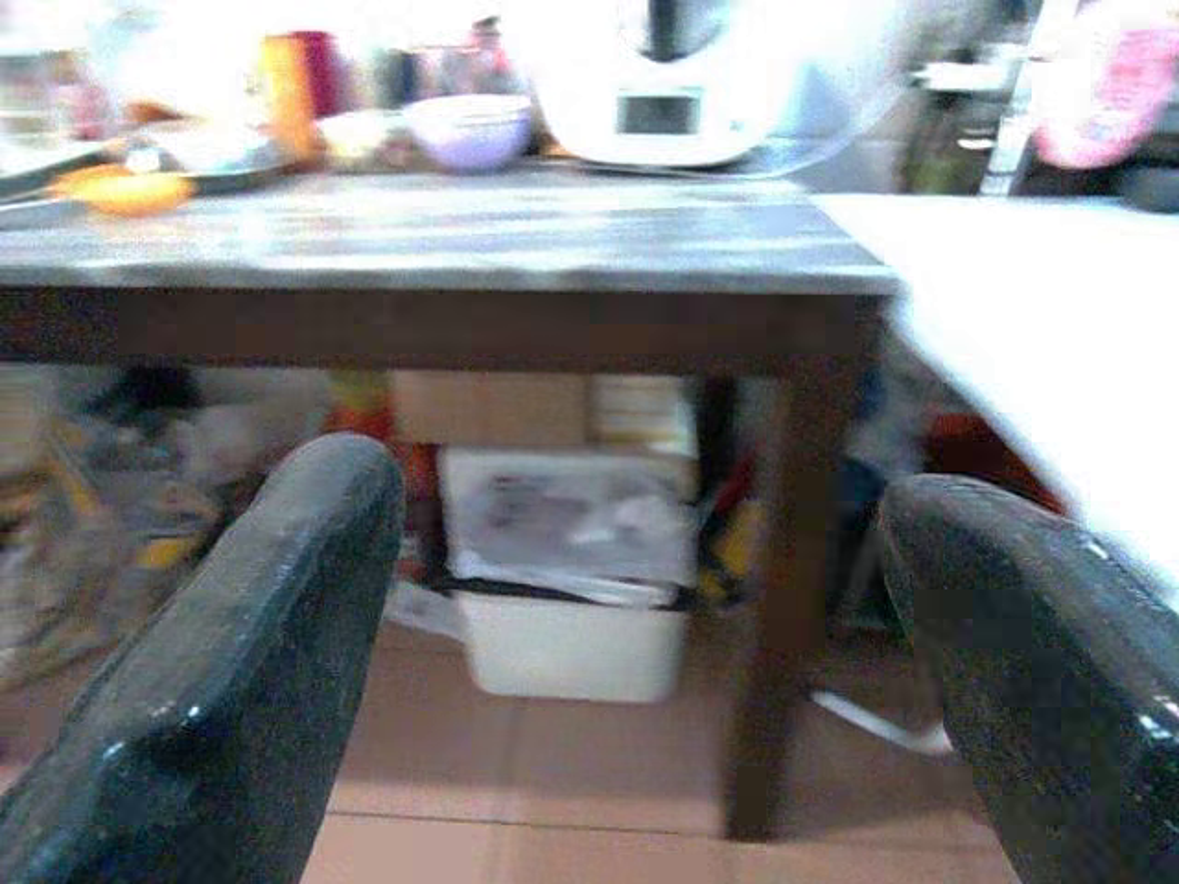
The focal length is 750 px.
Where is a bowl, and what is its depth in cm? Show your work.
Pixel: (472, 133)
Edges: (415, 137), (529, 129)
Span in pixels = sqrt((529 - 415)**2 + (137 - 129)**2) = 114 px
Physical span ~ 13.5 cm
Depth = focal length * physical span / span in pixels = 750 * 13.5 / 114 = 88.8 cm
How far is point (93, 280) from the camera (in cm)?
56.6
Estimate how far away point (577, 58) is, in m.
0.909
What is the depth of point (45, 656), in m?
1.125
